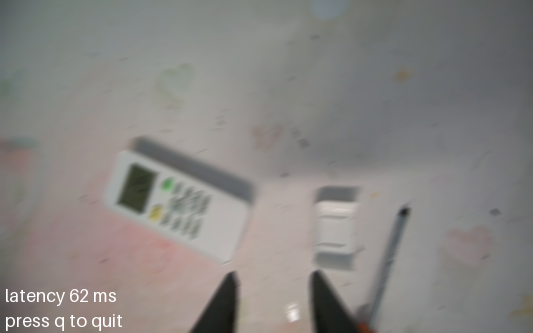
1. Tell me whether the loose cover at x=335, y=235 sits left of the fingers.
no
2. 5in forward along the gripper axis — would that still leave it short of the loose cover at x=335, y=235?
no
